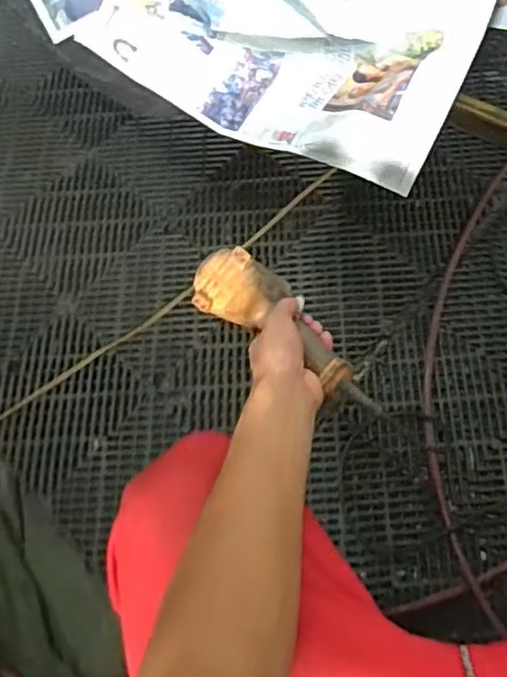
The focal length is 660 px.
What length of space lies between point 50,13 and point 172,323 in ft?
1.58

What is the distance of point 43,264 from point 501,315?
73.2 cm

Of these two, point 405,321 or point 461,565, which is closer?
point 461,565

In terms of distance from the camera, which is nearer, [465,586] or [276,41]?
[276,41]

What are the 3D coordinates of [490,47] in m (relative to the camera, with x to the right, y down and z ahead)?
(0.432, -0.531, 1.093)

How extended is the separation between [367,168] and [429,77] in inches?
5.86

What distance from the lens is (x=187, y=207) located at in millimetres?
1109

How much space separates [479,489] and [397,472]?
0.366 feet

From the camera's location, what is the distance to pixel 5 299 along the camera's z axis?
1.11 m

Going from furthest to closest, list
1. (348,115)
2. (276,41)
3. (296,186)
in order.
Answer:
1. (296,186)
2. (348,115)
3. (276,41)

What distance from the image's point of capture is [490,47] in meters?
1.09

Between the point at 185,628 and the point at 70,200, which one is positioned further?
the point at 70,200

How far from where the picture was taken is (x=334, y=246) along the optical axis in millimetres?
1050

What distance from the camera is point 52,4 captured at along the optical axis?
0.73 meters

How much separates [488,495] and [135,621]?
523 millimetres

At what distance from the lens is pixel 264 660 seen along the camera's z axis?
1.541 feet

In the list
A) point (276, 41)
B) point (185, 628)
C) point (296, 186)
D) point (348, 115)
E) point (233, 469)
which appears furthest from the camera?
point (296, 186)

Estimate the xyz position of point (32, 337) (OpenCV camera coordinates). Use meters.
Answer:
(-0.333, -0.014, 1.082)

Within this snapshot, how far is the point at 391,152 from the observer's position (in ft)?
2.78

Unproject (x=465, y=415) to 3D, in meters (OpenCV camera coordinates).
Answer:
(0.304, 0.103, 0.950)

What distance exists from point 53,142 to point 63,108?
0.07 m

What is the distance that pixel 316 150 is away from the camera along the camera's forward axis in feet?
2.81

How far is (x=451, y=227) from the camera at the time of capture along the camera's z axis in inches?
40.41
